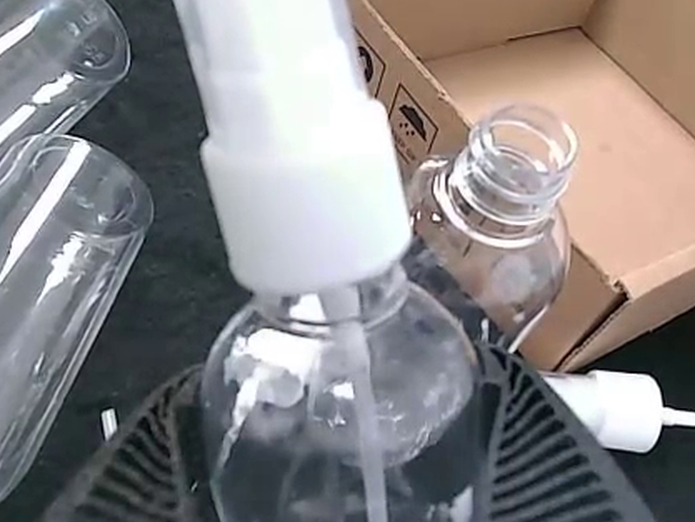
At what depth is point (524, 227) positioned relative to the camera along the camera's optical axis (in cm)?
14.1

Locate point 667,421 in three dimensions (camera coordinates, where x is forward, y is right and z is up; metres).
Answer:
(0.225, 0.096, -0.048)

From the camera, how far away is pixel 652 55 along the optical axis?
32.3cm

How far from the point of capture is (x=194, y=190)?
24.7cm

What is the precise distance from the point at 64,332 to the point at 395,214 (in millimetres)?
118

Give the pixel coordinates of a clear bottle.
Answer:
(334,442)

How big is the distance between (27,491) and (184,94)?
0.144 m

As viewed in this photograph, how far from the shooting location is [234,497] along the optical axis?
113 millimetres

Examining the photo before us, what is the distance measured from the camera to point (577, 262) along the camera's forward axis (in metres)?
0.202

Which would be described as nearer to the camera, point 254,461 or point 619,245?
point 254,461

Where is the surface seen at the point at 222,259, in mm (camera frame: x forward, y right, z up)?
(234, -38, 1)

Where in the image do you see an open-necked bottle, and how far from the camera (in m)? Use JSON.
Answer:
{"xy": [500, 220], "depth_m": 0.140}

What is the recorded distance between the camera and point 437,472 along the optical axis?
108mm

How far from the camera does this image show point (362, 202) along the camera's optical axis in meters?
0.096

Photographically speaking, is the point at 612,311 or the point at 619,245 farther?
the point at 619,245

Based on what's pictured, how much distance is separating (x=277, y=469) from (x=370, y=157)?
47mm

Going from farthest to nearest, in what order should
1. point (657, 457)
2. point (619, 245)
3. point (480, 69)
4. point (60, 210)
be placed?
point (480, 69) → point (619, 245) → point (657, 457) → point (60, 210)

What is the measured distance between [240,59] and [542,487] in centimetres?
6.4

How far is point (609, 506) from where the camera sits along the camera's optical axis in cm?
9.3
